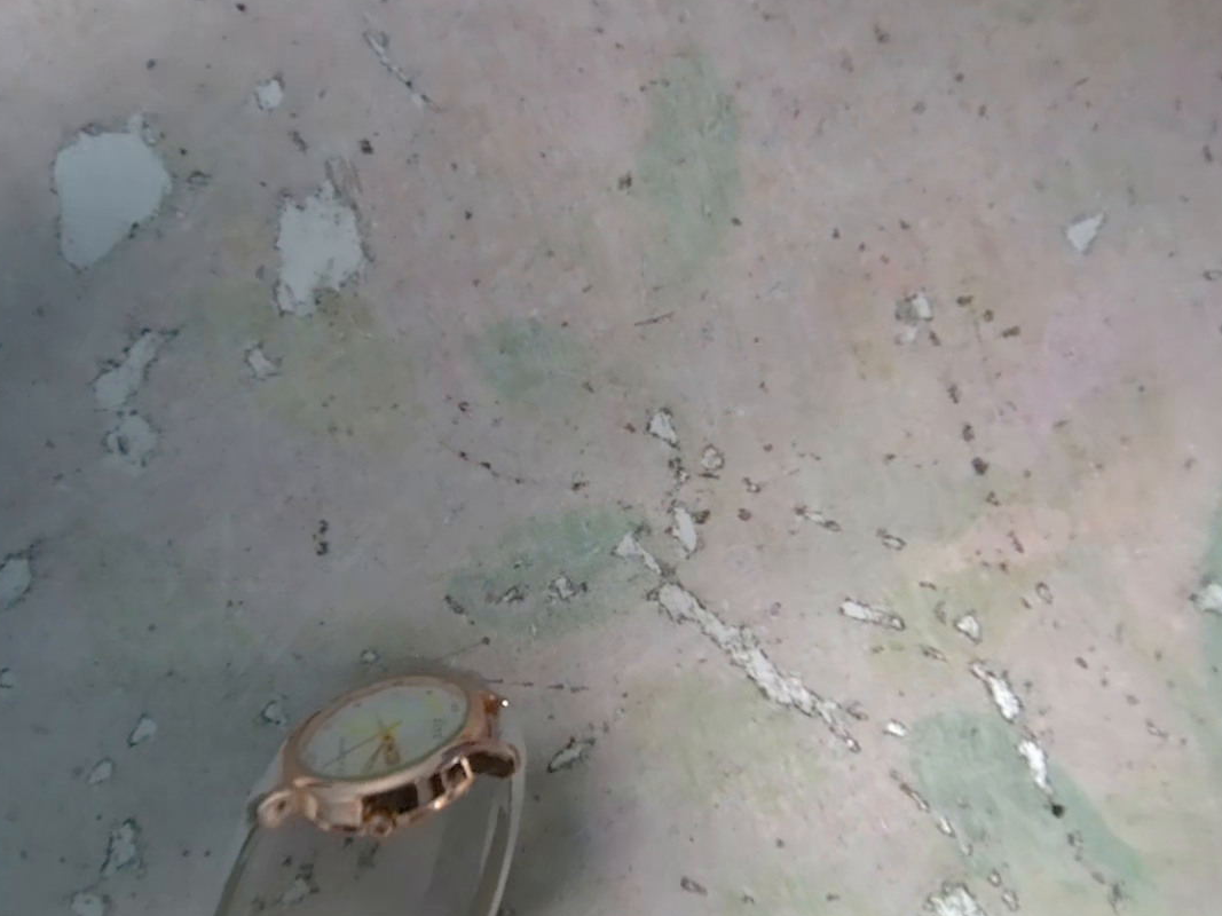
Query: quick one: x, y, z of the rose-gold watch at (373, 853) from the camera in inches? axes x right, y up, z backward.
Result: (-1.4, -1.9, -5.0)
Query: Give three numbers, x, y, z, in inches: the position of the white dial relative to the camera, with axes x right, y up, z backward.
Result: (-1.1, -1.0, -4.6)
